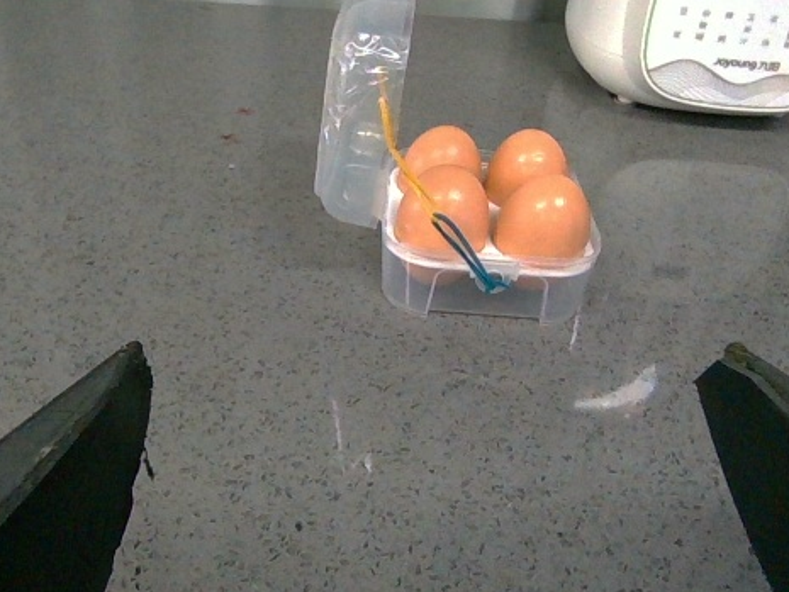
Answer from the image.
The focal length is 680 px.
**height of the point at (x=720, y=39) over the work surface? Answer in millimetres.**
72

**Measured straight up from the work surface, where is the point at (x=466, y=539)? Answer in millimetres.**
0

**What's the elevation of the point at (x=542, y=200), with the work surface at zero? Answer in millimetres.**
58

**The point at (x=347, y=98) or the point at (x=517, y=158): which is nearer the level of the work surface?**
point at (x=517, y=158)

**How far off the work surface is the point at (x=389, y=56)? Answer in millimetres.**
114

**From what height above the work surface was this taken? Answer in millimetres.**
206

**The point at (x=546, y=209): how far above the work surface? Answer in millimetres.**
56

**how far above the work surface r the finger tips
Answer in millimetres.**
133

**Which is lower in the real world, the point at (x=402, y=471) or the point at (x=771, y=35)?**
point at (x=402, y=471)

